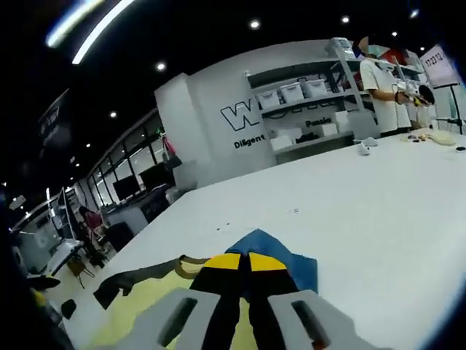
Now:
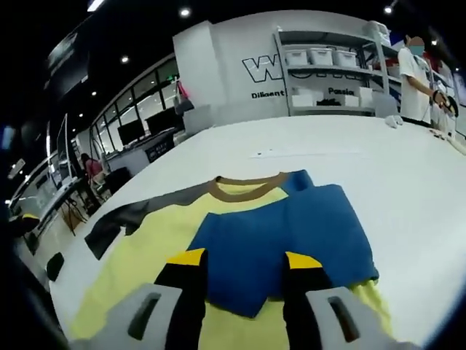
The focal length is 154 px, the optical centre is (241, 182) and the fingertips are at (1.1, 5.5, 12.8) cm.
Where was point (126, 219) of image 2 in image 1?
[122, 284]
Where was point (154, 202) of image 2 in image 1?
[139, 273]
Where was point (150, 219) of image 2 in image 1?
[137, 287]
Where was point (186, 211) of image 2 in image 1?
[160, 282]
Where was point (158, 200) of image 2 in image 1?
[142, 271]
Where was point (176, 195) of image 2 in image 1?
[155, 269]
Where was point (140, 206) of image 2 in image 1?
[131, 275]
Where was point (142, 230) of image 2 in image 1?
[133, 293]
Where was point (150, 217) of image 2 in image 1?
[137, 285]
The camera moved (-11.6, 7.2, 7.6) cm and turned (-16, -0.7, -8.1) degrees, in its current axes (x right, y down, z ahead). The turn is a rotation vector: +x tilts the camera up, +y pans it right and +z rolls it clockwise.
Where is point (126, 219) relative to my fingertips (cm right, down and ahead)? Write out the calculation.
Match in image 1: (122, 284)
Lens distortion: too large to triangulate
Depth by eye: about 22.9 cm
Right of the camera: about -22.3 cm
Down from the camera: about 7.1 cm
From the fingertips = (right, down, depth) - fingertips = (-22.3, 7.1, 22.9) - (1.1, 5.5, 12.8) = (-23.4, 1.6, 10.1) cm
Would the fingertips close on that exact spot? no
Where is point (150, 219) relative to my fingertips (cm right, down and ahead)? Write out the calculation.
Match in image 1: (137, 287)
Lens distortion: too large to triangulate
Depth by eye: about 20.8 cm
Right of the camera: about -14.5 cm
Down from the camera: about 5.8 cm
From the fingertips = (right, down, depth) - fingertips = (-14.5, 5.8, 20.8) - (1.1, 5.5, 12.8) = (-15.6, 0.3, 8.0) cm
Would the fingertips close on that exact spot? no
